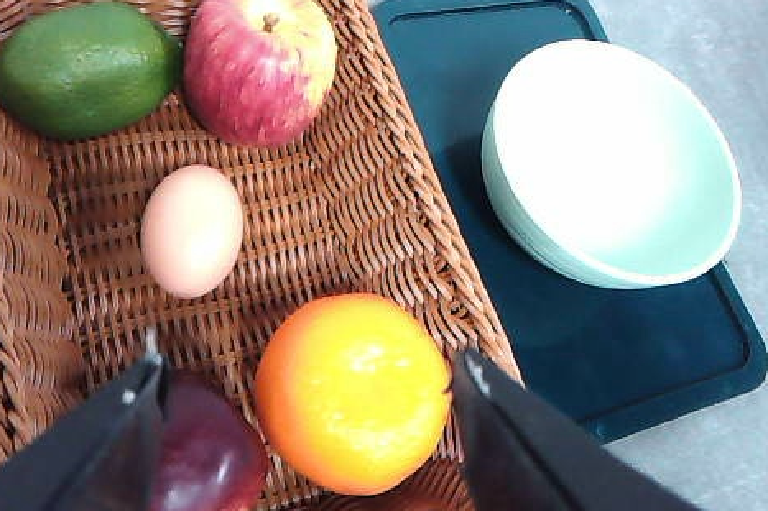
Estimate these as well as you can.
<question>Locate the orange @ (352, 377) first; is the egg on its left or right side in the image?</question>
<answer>left</answer>
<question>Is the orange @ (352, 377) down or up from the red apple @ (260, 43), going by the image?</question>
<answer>down</answer>
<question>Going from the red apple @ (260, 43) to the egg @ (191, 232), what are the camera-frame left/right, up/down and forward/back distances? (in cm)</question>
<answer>left by 2.8, down by 8.1, back by 1.0</answer>
